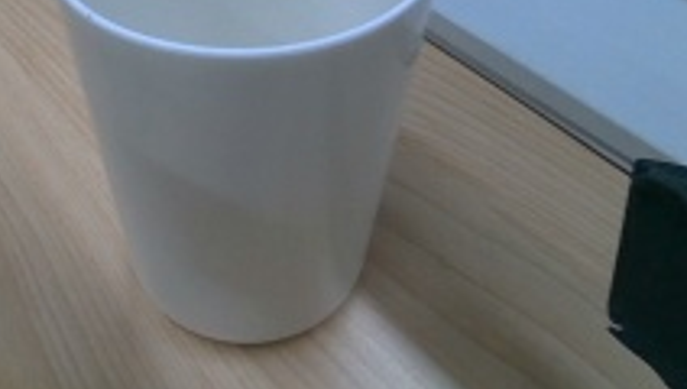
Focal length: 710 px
[request] Point to the upright white plastic cup.
[reply] (251, 85)
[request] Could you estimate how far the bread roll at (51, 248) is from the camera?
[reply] No bread roll in view, so I can't say.
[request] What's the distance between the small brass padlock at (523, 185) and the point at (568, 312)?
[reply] The camera can't see the small brass padlock from here.
